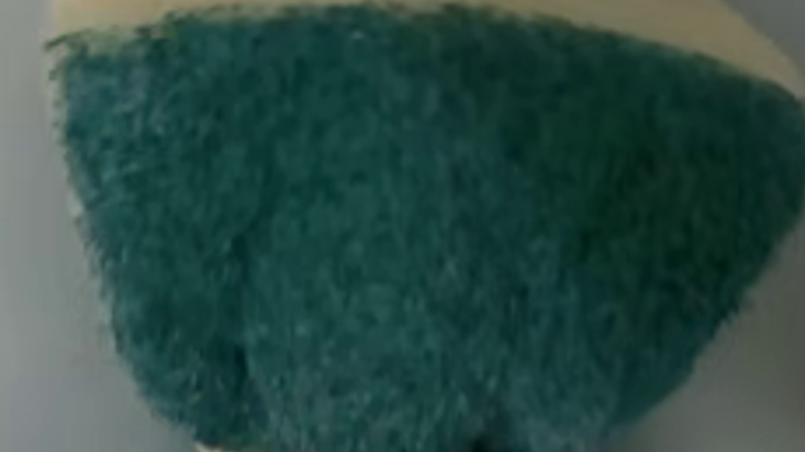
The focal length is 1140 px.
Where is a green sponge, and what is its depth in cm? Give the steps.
Position in the image: (446, 201)
Endpoints: (104, 284), (769, 258)
Span in the image = √((769 − 104)² + (284 − 258)²) = 666 px
Physical span ≈ 5.3 cm
Depth = focal length × physical span / span in the image = 1140 × 5.3 / 666 = 9.1 cm
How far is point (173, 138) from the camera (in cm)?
8.4
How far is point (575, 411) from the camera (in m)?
0.089
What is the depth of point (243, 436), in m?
0.088
